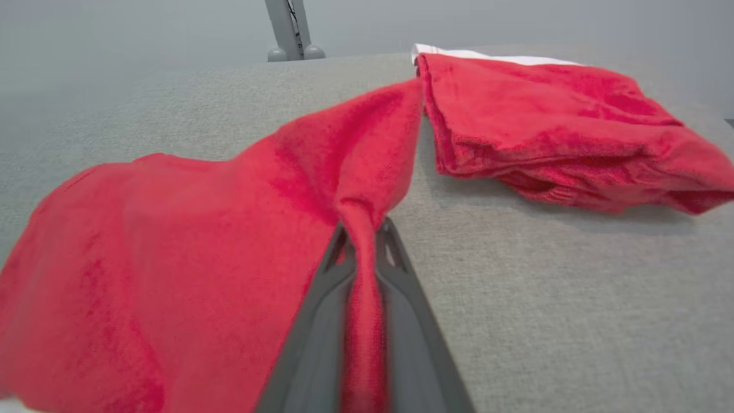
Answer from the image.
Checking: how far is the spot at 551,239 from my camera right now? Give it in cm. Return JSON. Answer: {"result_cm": 17.5}
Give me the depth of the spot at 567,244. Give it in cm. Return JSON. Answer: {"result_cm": 17.3}
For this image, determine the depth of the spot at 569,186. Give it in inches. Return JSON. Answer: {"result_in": 6.4}
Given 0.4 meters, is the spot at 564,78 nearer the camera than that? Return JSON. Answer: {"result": true}
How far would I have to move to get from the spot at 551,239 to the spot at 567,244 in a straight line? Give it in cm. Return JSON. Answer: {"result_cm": 0.8}
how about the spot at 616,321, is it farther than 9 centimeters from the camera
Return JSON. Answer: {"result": true}
